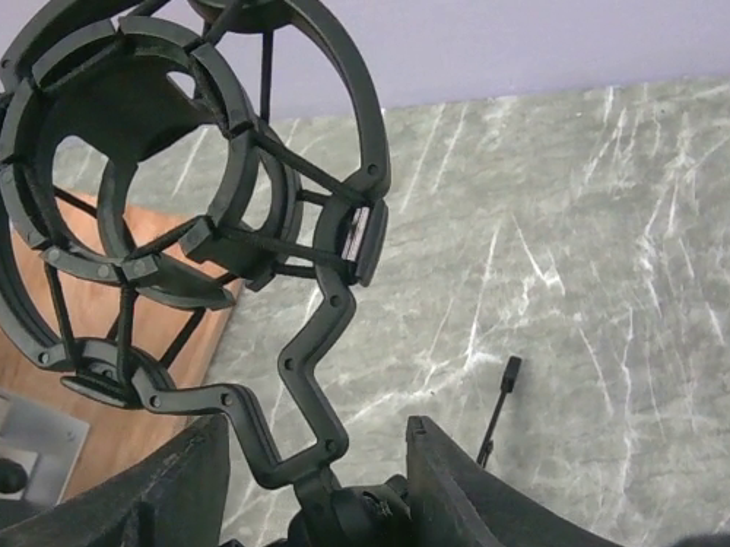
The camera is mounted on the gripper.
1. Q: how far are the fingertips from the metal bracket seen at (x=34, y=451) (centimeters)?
37.5 cm
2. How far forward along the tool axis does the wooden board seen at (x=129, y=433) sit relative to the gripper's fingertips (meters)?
0.162 m
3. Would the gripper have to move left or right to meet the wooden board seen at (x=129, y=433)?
left
